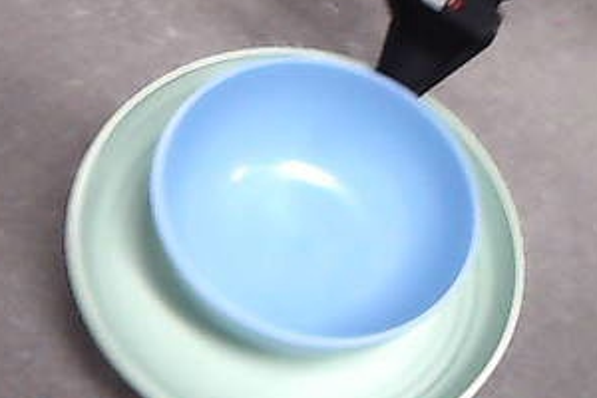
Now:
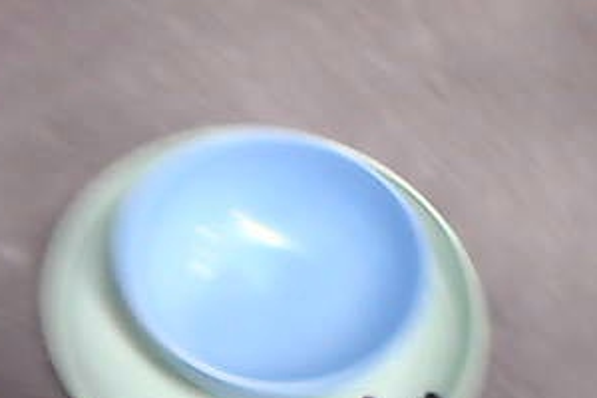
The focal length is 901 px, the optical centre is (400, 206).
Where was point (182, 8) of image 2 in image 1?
[124, 81]
